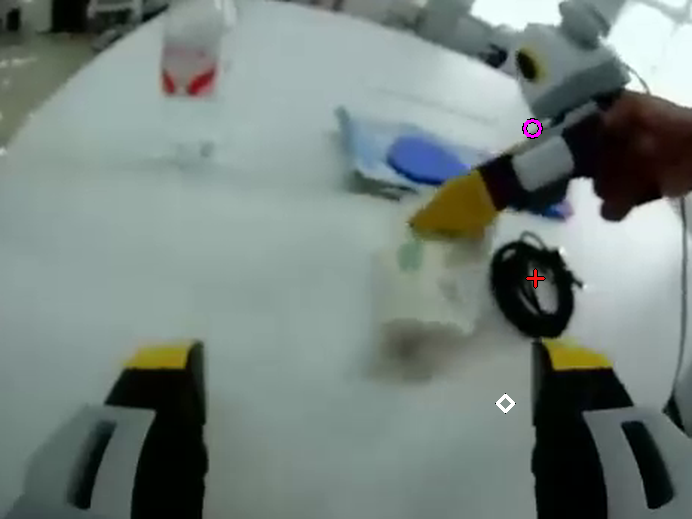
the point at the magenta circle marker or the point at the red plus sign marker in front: the point at the red plus sign marker
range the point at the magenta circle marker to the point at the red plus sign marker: 21.4 in
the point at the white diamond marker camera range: 7.4 in
